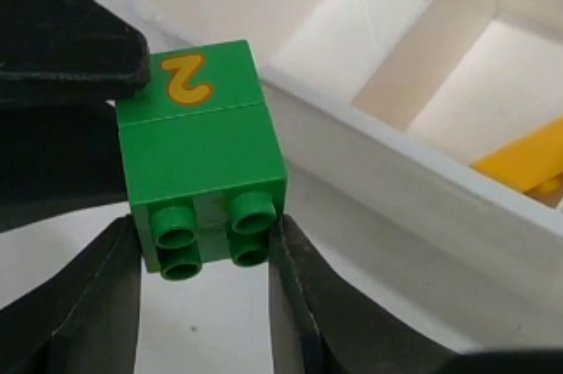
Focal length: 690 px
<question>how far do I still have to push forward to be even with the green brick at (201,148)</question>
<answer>Around 0.7cm</answer>
